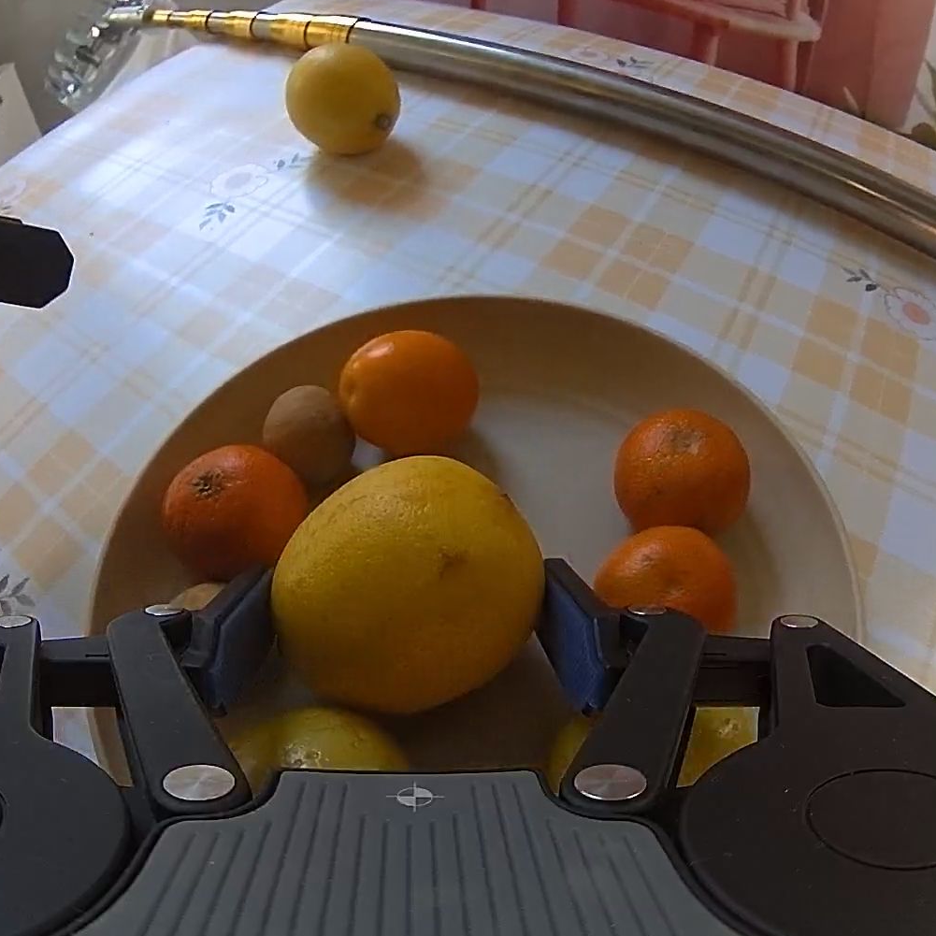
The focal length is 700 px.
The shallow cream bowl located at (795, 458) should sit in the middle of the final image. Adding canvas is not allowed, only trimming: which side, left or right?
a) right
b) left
b
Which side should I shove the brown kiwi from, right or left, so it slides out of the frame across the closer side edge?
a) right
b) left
a
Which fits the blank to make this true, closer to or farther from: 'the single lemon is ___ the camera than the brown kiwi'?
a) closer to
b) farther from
b
